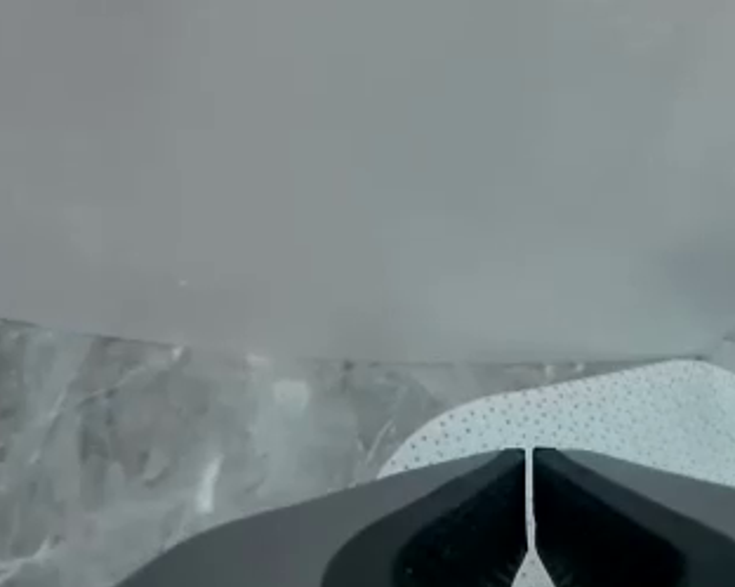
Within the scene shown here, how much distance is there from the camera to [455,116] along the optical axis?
0.841 feet

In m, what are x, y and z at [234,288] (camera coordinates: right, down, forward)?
(-0.134, -0.004, 0.381)

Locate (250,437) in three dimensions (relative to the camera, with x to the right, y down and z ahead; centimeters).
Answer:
(-11.8, 13.6, 35.8)

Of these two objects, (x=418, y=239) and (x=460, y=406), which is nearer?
(x=418, y=239)

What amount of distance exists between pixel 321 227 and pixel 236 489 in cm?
24.2

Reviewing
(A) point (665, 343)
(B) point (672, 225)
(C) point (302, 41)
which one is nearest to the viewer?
(C) point (302, 41)

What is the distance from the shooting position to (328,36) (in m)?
0.23

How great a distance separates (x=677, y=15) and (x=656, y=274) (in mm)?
290

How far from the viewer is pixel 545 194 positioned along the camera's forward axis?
28.5cm

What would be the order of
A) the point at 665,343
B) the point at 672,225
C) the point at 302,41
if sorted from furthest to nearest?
the point at 665,343
the point at 672,225
the point at 302,41

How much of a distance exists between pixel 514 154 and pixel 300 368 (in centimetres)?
31.9

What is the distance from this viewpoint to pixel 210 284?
0.38 m

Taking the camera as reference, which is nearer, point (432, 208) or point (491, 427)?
point (432, 208)

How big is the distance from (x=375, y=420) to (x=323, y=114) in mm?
287

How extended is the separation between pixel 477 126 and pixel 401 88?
0.07 metres

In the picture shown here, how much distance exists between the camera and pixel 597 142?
24.6cm

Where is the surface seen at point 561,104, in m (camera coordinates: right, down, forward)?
(0.144, -0.156, 0.234)

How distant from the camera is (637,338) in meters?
0.39

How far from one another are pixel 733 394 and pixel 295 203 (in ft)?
2.17

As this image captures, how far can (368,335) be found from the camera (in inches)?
16.03

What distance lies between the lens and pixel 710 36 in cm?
16.2

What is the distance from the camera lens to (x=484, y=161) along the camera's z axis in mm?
275
